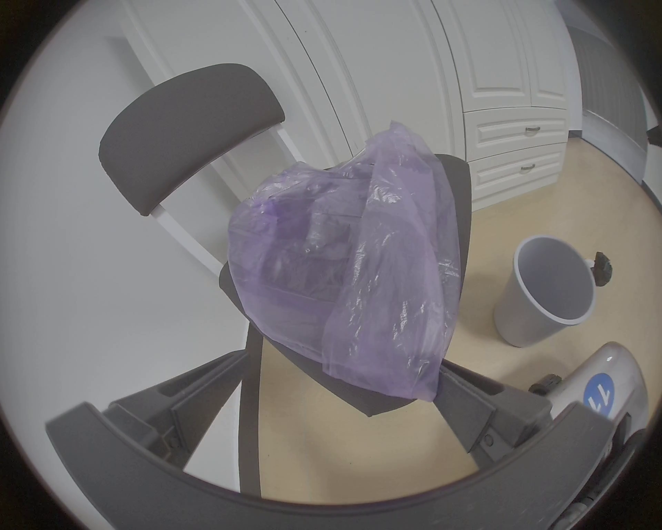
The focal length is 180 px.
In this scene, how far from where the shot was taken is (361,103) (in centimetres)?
37.4

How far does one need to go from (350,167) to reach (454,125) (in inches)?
18.67

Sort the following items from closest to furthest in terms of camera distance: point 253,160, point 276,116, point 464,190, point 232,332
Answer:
point 464,190 < point 276,116 < point 253,160 < point 232,332

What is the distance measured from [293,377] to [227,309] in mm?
349

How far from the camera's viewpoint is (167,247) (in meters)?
0.444

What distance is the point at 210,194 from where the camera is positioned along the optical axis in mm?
670

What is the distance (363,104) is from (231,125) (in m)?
0.343

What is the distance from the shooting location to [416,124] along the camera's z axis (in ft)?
1.361

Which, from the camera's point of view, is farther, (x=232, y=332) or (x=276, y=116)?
(x=232, y=332)

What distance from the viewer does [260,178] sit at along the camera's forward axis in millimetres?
509

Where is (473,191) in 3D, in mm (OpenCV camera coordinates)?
(596, -308, 586)

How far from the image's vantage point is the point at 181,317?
16.84 inches

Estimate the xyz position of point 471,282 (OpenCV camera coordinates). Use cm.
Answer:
(47.2, 5.5, 50.5)

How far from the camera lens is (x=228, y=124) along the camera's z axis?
0.263 meters

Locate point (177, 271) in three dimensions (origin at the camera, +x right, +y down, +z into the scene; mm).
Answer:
(-486, 19, 460)

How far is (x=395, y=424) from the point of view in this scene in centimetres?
36.1

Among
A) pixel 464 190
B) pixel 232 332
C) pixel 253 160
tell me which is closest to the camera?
pixel 464 190

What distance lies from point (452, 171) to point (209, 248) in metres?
0.780

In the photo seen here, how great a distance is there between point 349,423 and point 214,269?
1.750 ft

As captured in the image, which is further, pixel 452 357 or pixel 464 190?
pixel 452 357

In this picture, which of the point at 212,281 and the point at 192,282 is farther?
the point at 212,281

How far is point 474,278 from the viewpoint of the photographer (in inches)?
19.82

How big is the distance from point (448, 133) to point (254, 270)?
677 millimetres
